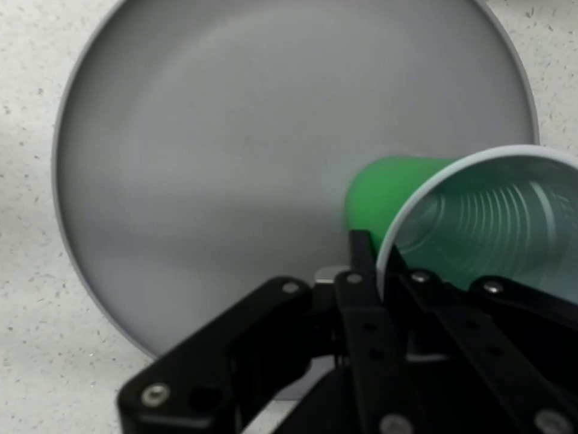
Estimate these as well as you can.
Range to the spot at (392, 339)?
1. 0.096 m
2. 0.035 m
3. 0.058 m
1
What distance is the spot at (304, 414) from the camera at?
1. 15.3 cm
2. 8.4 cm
2
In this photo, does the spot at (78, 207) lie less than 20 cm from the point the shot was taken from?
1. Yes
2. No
2
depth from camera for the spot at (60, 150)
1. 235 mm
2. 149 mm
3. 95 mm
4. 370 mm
1
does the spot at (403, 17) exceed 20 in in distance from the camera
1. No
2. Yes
1
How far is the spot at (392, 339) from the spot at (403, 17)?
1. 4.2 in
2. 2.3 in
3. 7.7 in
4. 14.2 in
3
